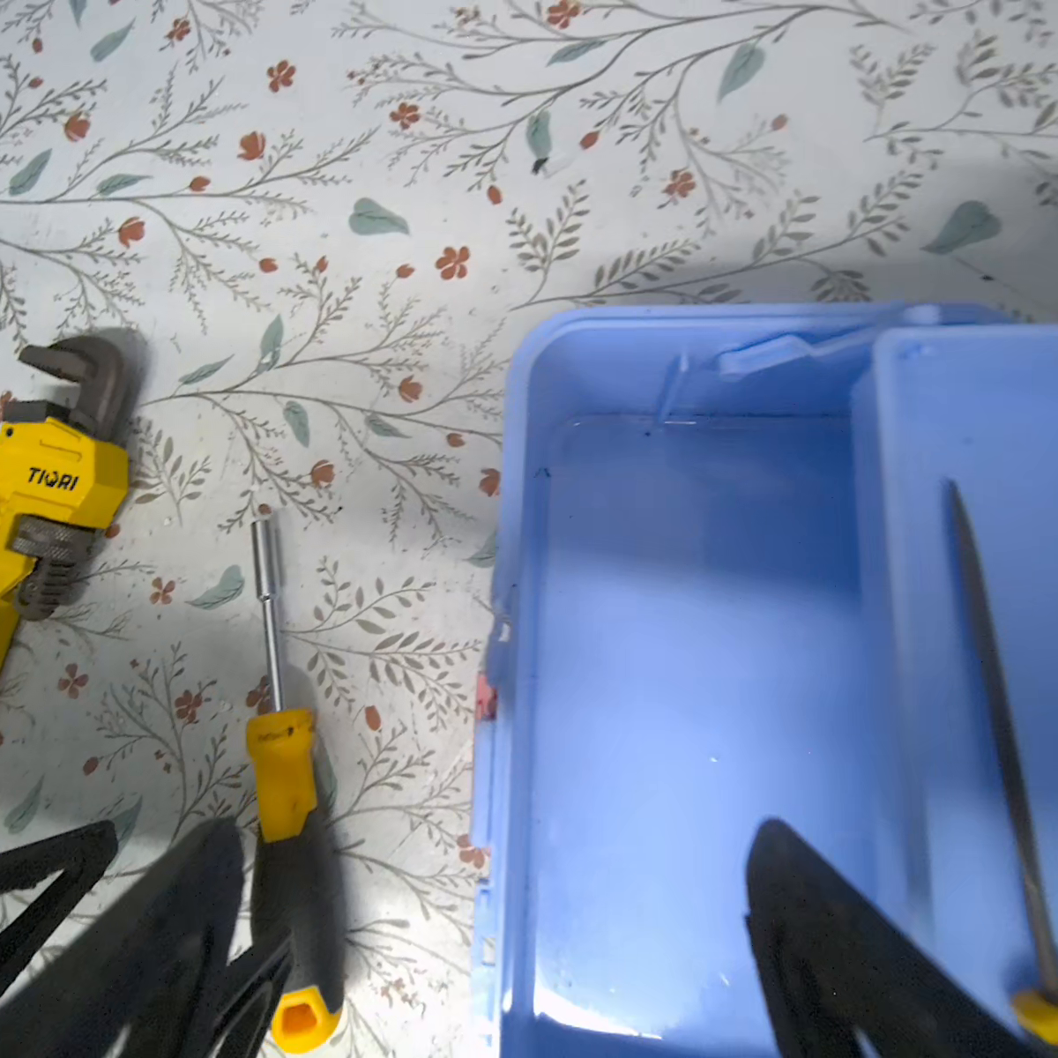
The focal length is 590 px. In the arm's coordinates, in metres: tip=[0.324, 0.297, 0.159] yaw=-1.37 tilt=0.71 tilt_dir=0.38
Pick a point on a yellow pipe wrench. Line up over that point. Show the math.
Yellow pipe wrench: at (15, 567)
Going straight down, the gripper lands at: (543, 742)
Error right in the picture ≈ -0.224 m
Error up in the picture ≈ 0.069 m
Picture right, in the arm's axes = (cos(yaw), sin(yaw)) = (cos(-1.37), sin(-1.37)) = (0.199, -0.980)
Picture up, in the arm's axes = (-sin(yaw), cos(yaw)) = (0.980, 0.199)
Move = error right × picture right + error up × picture up = -0.224 × (0.199, -0.980) + 0.069 × (0.980, 0.199) = (0.023, 0.233) m
Goal = tip + move = (0.324, 0.297) + (0.023, 0.233) = (0.347, 0.530) m
Distance to move = √(0.023² + 0.233²) = 0.234 m
Lined up before the move (within 0.02 m)? 0.234 ≥ 0.02, so no
